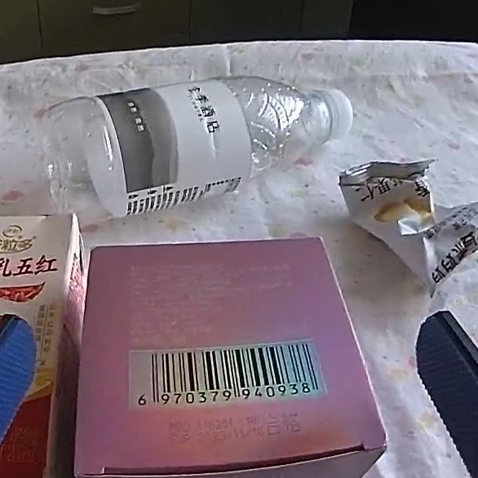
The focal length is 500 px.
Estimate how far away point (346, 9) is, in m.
1.39
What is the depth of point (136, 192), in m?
0.22
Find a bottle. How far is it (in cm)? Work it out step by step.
Pixel: (172, 145)
Edges: (190, 84), (209, 195)
Span in the image = sqrt((209 - 190)^2 + (195 - 84)^2) = 113 px
True span ≈ 5.6 cm
Depth = focal length * true span / span in the image = 500 * 5.6 / 113 = 24.8 cm
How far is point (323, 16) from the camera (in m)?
1.51
